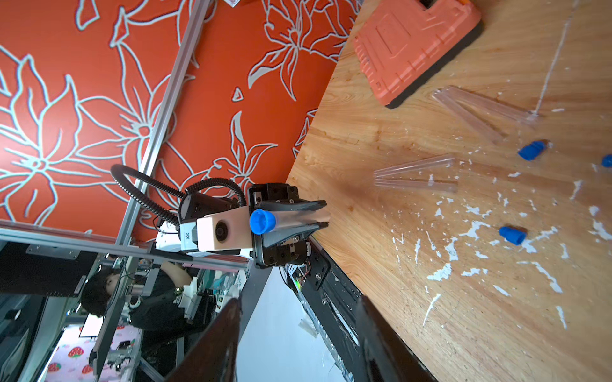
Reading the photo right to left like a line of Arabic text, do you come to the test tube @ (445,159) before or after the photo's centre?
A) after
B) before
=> B)
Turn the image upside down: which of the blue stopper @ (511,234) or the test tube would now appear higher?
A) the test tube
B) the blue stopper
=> B)
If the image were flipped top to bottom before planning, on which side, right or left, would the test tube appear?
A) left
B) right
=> B)
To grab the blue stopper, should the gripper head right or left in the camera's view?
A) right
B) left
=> A)
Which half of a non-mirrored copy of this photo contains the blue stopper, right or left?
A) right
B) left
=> A)
